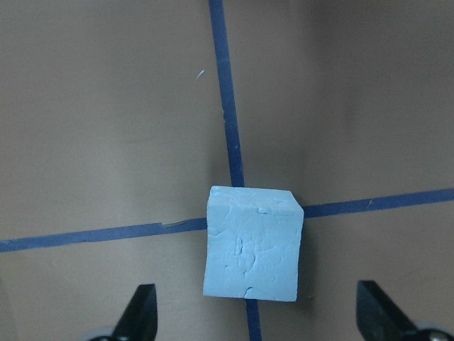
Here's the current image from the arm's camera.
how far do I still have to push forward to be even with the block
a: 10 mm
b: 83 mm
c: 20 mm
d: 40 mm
d
